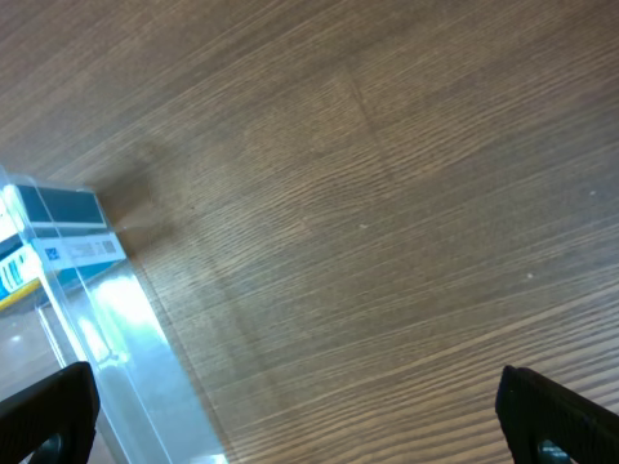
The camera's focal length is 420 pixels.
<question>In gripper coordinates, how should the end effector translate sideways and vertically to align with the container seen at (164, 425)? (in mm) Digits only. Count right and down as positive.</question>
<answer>(-127, 235)</answer>
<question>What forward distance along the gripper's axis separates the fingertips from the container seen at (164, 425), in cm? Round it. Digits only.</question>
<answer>19</answer>
